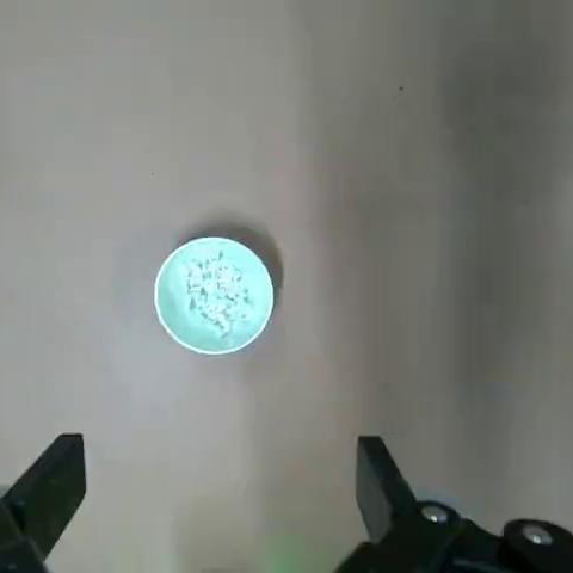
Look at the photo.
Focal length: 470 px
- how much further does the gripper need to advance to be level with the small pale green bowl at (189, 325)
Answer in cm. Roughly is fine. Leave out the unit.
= 40
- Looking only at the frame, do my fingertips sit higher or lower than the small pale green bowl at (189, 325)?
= lower
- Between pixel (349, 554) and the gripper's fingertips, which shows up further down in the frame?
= pixel (349, 554)
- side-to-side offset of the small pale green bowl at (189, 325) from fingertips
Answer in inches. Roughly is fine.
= left 3
